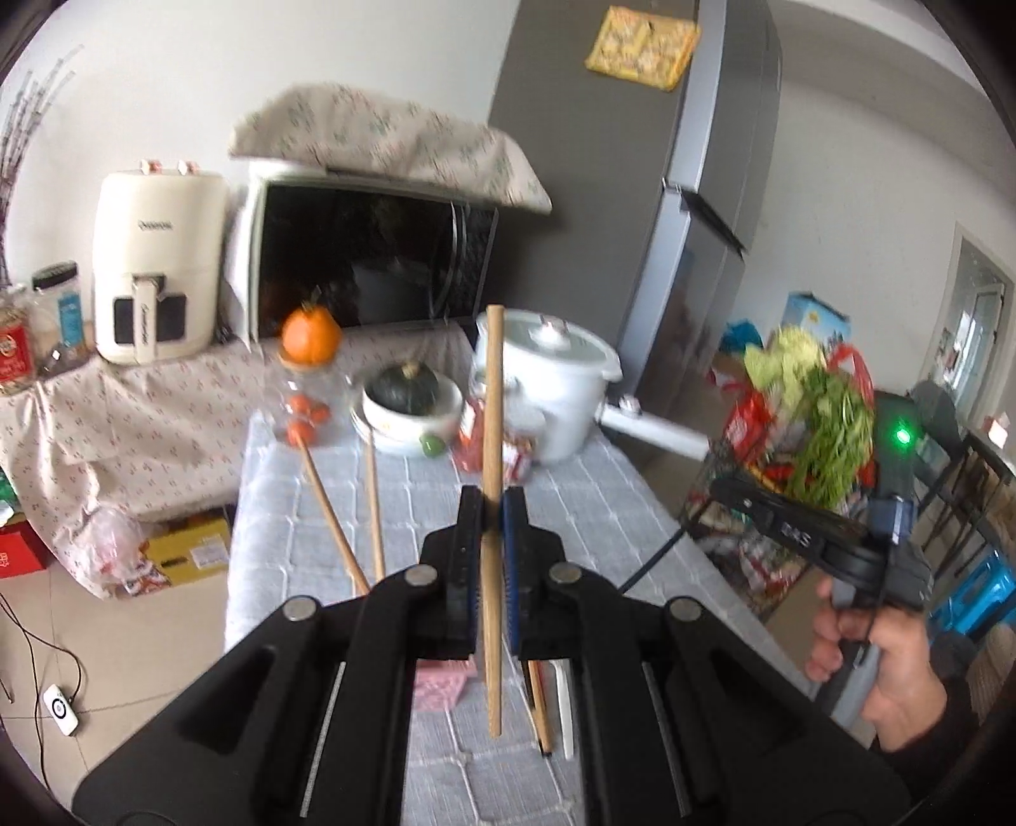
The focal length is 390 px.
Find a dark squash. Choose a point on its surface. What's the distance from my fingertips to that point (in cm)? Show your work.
Where the fingertips would meet: pixel (491, 503), depth ~ 13.1 cm
Dark squash: pixel (404, 388), depth ~ 54.1 cm
Forward = object depth - fingertip depth = 54.1 - 13.1 = 41.0 cm
Right of the fingertips ~ -12.3 cm
Down from the fingertips ~ -5.3 cm
Total distance = sqrt(forward**2 + right**2 + down**2) = sqrt(41.0**2 + (-12.3)**2 + (-5.3)**2) = 43.1 cm
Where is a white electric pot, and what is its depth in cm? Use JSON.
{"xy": [562, 368], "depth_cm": 52.6}
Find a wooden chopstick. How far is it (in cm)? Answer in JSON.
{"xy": [495, 363], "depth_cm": 14.8}
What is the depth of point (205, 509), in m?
0.534
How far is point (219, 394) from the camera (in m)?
0.526
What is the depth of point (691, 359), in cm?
107.7
